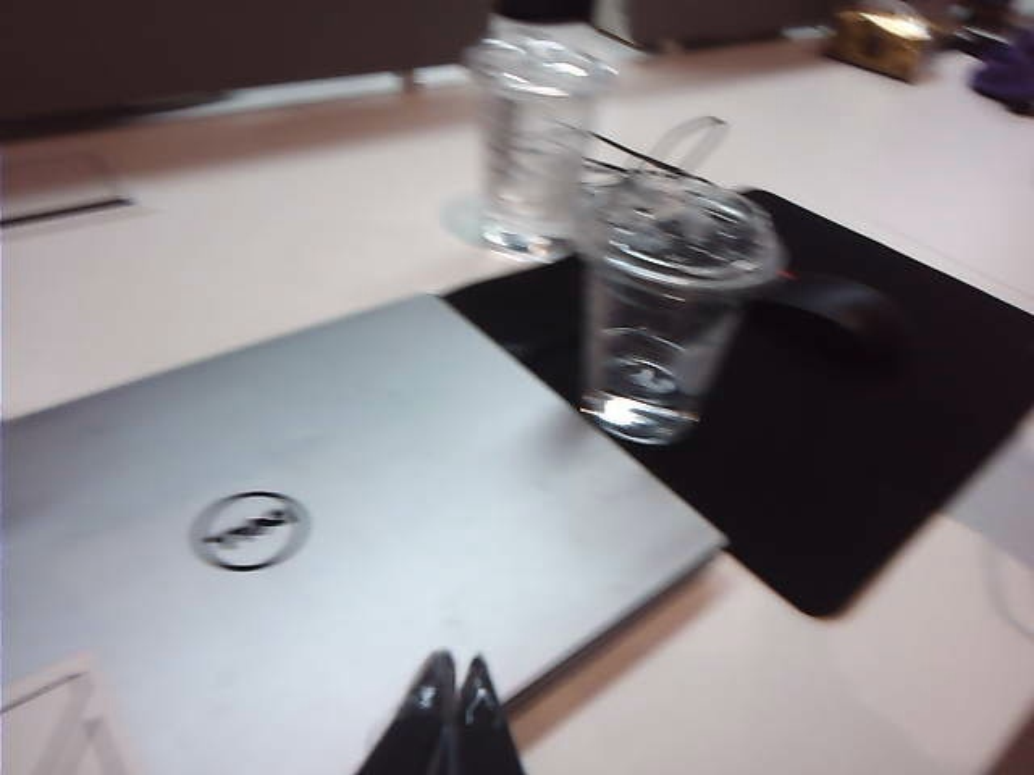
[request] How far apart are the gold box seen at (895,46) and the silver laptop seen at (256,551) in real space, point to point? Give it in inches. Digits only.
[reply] 42.0
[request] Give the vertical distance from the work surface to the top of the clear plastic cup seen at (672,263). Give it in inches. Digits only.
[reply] 4.5
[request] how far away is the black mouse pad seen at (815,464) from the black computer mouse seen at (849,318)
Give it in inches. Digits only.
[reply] 4.8
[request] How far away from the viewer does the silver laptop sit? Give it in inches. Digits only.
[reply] 11.2
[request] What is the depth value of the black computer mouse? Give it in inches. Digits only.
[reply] 17.9
